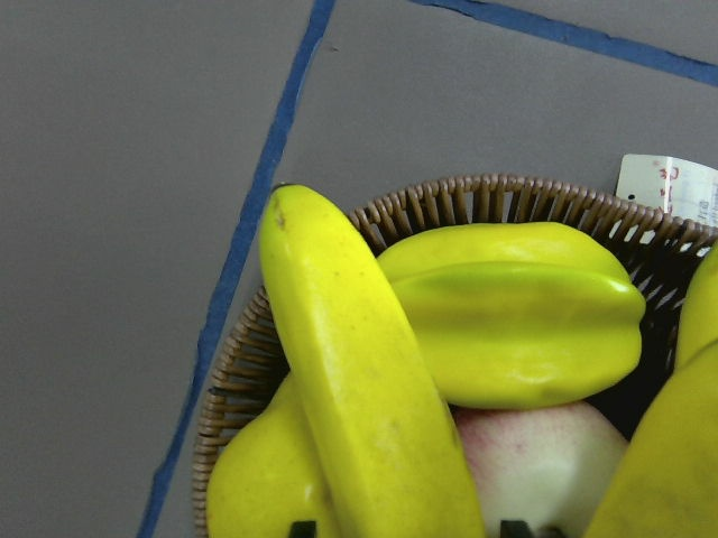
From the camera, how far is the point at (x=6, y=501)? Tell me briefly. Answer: The point at (x=6, y=501) sits about 0.250 m away.
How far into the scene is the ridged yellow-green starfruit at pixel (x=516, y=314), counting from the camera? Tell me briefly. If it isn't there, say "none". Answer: Looks like 0.166 m.
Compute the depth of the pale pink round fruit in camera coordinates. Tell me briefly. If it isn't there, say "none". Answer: Maybe 0.160 m.
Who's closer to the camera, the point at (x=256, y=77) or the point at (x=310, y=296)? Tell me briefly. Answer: The point at (x=310, y=296) is the nearer one.
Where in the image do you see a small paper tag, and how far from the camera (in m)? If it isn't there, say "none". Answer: (x=673, y=186), 0.228 m
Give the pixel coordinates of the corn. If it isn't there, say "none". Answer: none
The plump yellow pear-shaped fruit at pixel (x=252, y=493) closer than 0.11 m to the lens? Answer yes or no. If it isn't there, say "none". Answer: no
